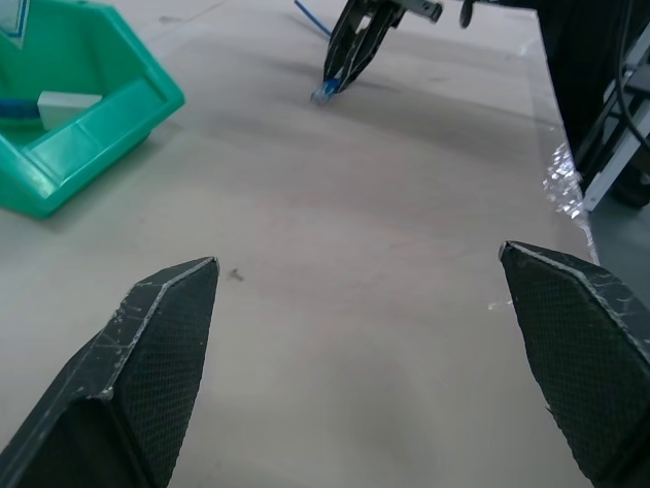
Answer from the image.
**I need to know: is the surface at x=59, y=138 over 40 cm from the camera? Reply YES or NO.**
NO

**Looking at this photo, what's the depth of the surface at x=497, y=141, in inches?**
11.6

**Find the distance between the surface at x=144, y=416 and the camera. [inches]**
2.4

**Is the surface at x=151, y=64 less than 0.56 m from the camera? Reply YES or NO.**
YES

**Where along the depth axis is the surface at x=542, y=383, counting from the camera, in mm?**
83

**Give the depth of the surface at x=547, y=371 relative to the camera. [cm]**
8.1

